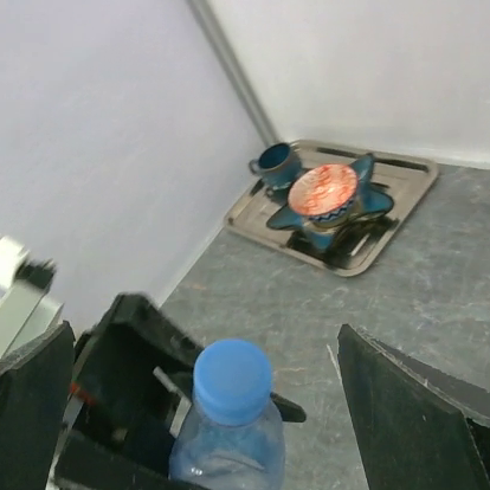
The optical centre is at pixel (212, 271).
1. Taking the camera as the origin, where is the translucent blue bottle? Express it as x, y, z in centimeters along x right, y down, z forward.
(0.8, 8.3, 21.4)
